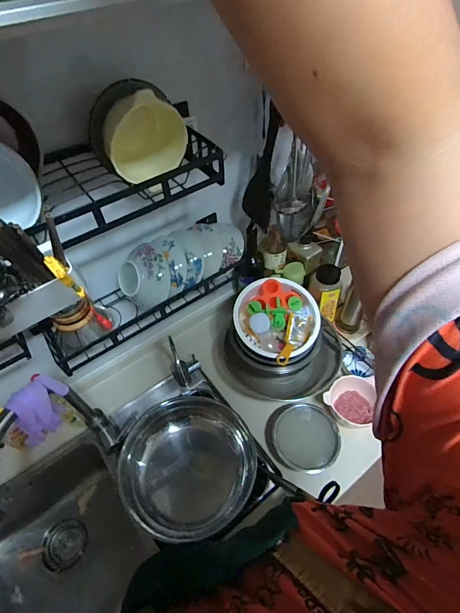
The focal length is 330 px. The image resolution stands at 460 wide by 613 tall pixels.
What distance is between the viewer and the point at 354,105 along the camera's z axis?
0.470 feet

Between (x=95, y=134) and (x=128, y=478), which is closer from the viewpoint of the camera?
(x=95, y=134)

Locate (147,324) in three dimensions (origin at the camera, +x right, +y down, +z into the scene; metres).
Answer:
(-0.171, 0.038, 0.683)

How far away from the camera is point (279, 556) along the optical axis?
0.265 metres

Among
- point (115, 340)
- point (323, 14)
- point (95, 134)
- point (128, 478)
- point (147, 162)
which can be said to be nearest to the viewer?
point (323, 14)

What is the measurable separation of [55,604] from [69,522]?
0.172 metres

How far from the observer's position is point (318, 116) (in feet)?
0.522

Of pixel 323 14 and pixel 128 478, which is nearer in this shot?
pixel 323 14

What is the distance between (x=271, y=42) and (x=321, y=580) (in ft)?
1.053

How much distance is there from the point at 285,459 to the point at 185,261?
19.03 inches

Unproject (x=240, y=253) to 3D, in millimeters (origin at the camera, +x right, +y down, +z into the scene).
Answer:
(24, -117, 724)

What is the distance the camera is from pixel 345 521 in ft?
0.879

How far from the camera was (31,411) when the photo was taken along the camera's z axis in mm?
526

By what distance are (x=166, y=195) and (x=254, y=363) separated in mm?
455

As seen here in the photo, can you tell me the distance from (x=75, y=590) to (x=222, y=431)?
57.7 cm

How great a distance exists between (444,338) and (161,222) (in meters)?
0.632

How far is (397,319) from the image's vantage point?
0.160 metres

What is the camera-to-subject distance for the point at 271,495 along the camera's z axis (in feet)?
2.366

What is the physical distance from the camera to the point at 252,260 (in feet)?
2.928

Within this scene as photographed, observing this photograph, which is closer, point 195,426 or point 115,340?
point 115,340

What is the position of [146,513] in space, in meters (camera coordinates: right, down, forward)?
(-0.183, 0.453, 0.720)

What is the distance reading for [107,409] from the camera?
0.887m

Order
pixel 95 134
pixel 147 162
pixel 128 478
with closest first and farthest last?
pixel 95 134
pixel 147 162
pixel 128 478
